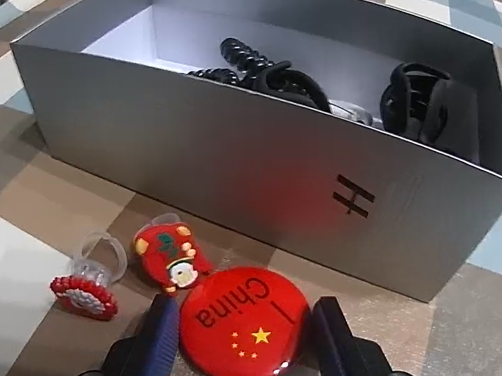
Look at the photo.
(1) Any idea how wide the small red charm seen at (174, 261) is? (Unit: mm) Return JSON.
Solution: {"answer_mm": 19}
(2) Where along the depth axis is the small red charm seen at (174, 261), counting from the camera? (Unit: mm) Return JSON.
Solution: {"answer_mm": 125}
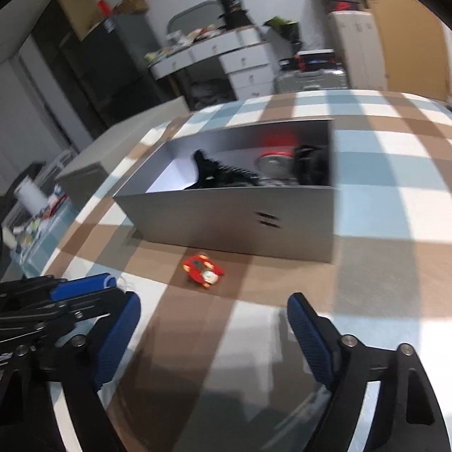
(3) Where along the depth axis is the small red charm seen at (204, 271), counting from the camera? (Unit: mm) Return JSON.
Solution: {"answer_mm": 157}
